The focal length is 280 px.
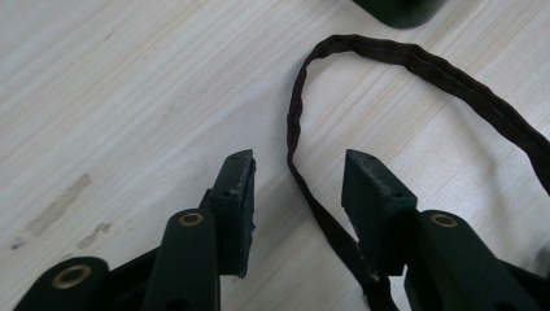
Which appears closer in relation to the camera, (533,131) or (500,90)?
(533,131)

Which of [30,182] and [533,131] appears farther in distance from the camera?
[30,182]

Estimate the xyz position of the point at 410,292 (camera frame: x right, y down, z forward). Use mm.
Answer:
(34, 35, 71)

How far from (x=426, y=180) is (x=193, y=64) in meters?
0.13

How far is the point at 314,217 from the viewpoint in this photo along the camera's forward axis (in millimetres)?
132

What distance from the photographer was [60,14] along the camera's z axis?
0.16 meters

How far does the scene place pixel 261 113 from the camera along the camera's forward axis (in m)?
0.14

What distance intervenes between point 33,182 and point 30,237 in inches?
1.10

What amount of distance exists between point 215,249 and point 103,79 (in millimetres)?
137

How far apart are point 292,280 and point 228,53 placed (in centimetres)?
11.8

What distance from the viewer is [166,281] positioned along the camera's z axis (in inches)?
2.03

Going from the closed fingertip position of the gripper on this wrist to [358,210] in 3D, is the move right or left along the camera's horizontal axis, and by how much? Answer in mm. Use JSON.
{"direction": "right", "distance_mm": 17}

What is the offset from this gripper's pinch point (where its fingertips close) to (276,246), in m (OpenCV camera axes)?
(-0.009, 0.035, 0.018)

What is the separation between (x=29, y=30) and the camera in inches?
6.32

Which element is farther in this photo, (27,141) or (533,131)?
(27,141)

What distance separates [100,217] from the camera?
0.14m

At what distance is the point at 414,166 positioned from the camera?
134 mm

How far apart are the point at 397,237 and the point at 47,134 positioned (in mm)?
174

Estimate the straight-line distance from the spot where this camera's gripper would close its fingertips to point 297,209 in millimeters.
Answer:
27

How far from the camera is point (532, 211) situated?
127mm

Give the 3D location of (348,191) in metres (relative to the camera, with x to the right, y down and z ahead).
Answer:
(0.025, 0.012, 0.098)

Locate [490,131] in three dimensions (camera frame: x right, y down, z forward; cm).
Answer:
(10.4, -1.2, 13.5)

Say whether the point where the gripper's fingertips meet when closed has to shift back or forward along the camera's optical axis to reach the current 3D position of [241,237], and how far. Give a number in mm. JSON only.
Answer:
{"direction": "back", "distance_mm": 36}

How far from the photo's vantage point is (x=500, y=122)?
0.12 metres
